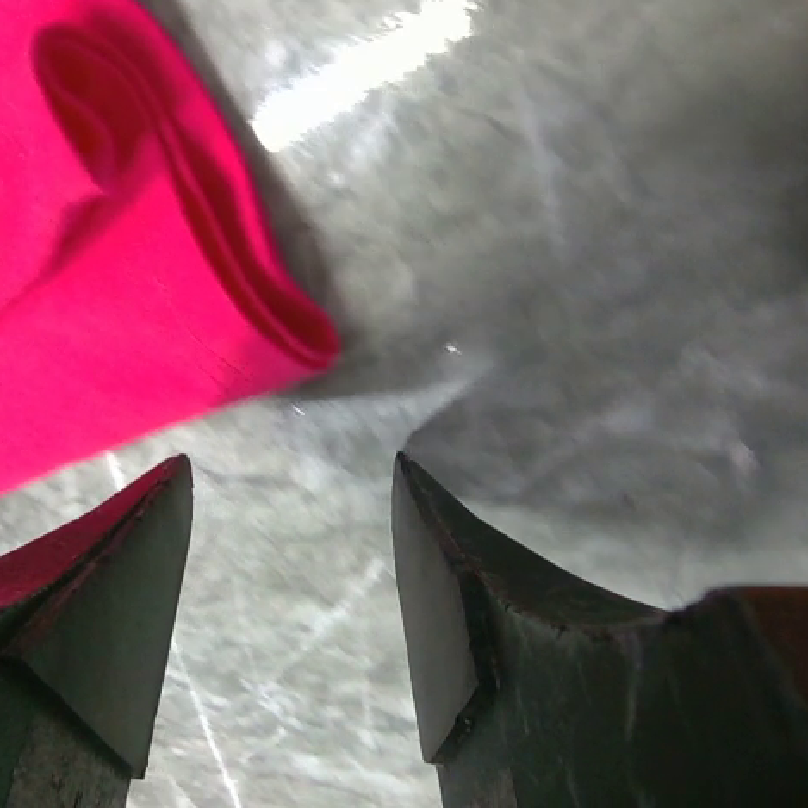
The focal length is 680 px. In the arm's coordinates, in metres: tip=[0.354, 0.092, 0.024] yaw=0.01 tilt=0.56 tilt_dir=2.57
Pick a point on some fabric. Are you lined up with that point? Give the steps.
Fabric: at (14, 264)
Where the gripper would land: (315, 444)
Offset right in the image ~ -0.070 m
Offset up in the image ~ 0.038 m
Image right, in the arm's axes = (cos(yaw), sin(yaw)) = (cos(0.01), sin(0.01)) = (1.000, 0.010)
Image up, in the arm's axes = (-sin(yaw), cos(yaw)) = (-0.010, 1.000)
Move = offset right * image right + offset up * image up = -0.070 * (1.000, 0.010) + 0.038 * (-0.010, 1.000) = (-0.070, 0.037) m
Target = tip + move = (0.354, 0.092) + (-0.070, 0.037) = (0.284, 0.129) m
Length of the move = sqrt((-0.070)**2 + 0.037**2) = 0.079 m
Lined up (within 0.02 m)? 0.079 >= 0.02, so no
